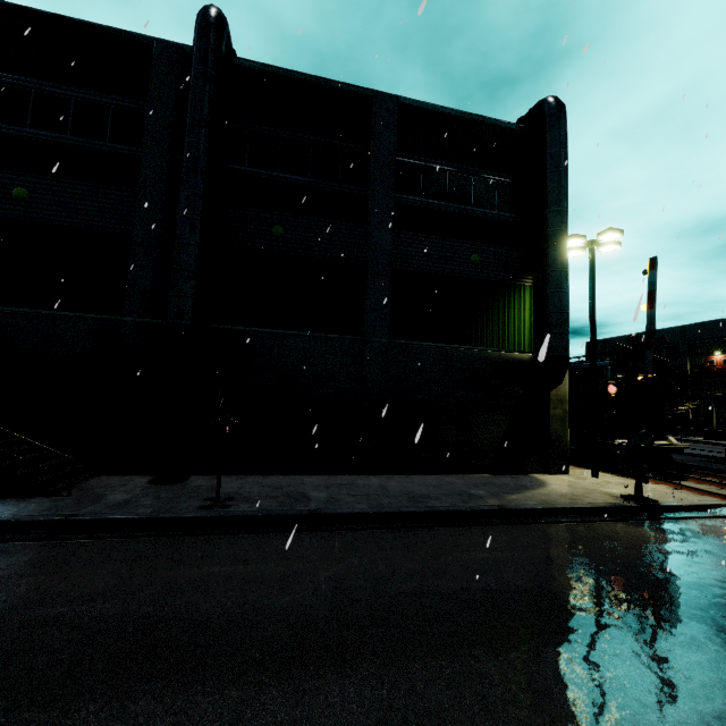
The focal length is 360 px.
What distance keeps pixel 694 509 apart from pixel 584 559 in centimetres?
673

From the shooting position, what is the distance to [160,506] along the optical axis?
27.9ft

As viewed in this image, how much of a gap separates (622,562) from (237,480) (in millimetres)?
10010

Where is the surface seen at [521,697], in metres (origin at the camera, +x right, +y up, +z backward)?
(1.64, -3.47, -3.77)

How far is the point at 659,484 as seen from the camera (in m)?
13.8

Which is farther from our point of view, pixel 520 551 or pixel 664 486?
pixel 664 486

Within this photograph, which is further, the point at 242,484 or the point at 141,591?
the point at 242,484

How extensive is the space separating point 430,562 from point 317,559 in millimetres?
2128

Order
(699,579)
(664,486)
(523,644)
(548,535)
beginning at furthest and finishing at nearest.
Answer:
(664,486) > (548,535) > (699,579) > (523,644)

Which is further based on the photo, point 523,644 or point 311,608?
point 311,608

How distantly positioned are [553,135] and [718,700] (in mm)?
17353

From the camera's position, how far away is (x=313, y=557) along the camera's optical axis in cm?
680

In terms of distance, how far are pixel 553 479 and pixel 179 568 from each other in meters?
13.0

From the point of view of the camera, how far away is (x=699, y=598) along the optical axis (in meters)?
5.96

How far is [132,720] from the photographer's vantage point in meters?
3.29

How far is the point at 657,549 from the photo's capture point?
7988 millimetres

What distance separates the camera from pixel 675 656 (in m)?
4.51

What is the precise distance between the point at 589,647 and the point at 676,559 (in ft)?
15.2

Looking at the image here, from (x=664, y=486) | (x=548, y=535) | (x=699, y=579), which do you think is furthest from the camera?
(x=664, y=486)

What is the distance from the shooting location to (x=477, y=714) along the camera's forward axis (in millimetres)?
3537

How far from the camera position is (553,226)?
14.4 m

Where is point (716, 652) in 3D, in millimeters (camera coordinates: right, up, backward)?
(4491, -3683, -4613)

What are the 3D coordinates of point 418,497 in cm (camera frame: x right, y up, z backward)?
(157, -384, -1038)
